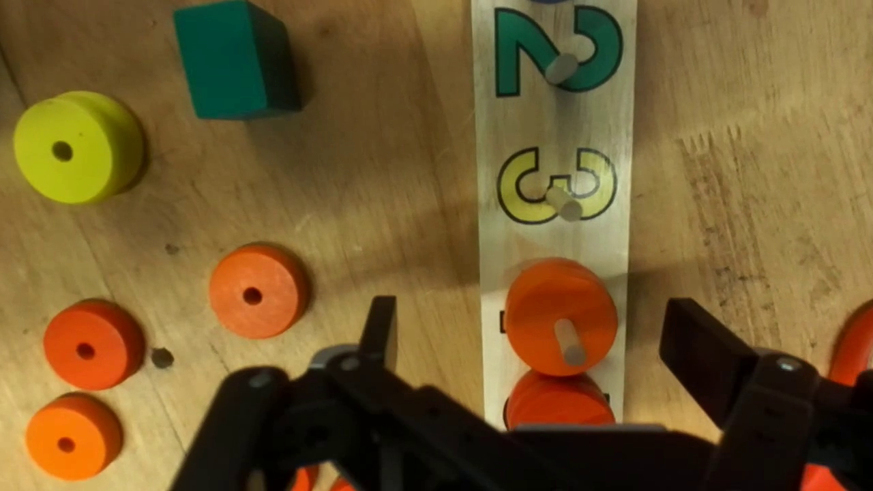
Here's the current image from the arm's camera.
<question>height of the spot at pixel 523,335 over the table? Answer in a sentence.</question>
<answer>The spot at pixel 523,335 is 3.1 cm above the table.</answer>
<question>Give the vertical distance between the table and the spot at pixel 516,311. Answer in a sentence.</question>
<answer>Measured up from the table, the spot at pixel 516,311 is at 3.1 cm.</answer>
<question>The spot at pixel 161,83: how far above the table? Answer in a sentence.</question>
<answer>Relative to the table, the height of the spot at pixel 161,83 is 0.0 cm.</answer>
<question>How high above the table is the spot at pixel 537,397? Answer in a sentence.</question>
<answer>Relative to the table, the height of the spot at pixel 537,397 is 3.1 cm.</answer>
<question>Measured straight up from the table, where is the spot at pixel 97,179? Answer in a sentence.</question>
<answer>Relative to the table, the height of the spot at pixel 97,179 is 2.0 cm.</answer>
